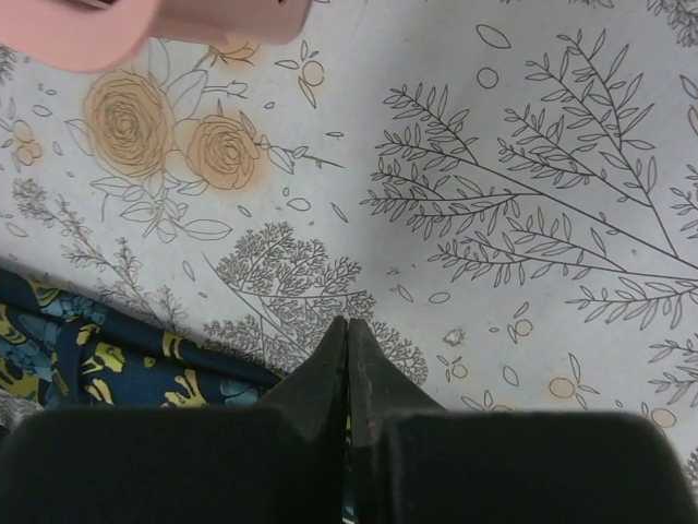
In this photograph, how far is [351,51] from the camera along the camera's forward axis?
14.9 centimetres

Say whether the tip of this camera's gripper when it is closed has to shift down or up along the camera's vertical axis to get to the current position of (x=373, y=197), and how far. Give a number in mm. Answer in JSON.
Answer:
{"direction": "up", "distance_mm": 42}

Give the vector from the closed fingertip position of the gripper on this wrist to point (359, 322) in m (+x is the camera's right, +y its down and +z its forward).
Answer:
(0.002, -0.003, -0.014)

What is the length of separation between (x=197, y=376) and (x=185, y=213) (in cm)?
6.5

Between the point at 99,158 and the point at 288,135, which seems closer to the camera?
the point at 288,135

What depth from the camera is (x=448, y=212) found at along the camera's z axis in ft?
0.51

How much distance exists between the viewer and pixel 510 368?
0.547ft

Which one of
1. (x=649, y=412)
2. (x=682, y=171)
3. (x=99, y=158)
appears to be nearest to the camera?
(x=682, y=171)

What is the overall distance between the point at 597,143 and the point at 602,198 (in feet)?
0.05

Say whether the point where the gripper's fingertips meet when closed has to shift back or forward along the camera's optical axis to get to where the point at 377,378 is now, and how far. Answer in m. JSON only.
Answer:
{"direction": "back", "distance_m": 0.057}

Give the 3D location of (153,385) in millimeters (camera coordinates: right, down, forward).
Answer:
(-82, 52, 197)

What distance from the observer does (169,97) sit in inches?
6.70

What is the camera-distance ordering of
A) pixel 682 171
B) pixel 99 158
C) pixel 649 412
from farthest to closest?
pixel 99 158
pixel 649 412
pixel 682 171

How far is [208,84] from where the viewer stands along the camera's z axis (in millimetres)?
165

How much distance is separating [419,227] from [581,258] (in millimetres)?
53

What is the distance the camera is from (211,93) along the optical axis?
0.544 ft

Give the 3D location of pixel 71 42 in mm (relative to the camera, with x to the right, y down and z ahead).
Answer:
(-48, -38, 81)

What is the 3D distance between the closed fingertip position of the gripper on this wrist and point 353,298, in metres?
0.03

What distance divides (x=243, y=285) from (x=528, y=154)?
11.3cm

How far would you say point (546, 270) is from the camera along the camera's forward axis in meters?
0.15

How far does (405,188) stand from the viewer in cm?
15.8

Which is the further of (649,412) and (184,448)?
(649,412)

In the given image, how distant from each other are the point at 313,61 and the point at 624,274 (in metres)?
0.12

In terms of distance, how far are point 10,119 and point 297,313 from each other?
14.2cm

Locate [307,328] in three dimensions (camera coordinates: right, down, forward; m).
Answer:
(-0.016, 0.026, 0.184)

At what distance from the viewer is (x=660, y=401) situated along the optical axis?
6.14 inches
